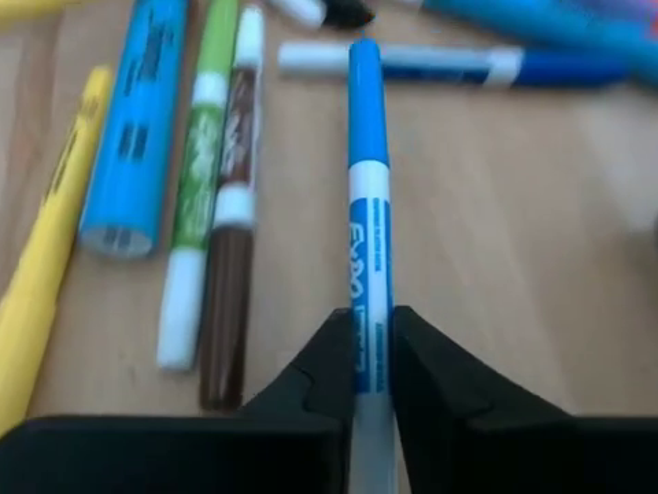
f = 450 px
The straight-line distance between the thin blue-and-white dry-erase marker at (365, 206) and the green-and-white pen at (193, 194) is five centimetres.
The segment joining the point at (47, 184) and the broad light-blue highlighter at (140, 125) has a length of three centimetres.
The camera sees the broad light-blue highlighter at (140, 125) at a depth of twelve centimetres.
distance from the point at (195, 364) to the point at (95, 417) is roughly seven centimetres
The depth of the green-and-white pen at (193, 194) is twelve centimetres.
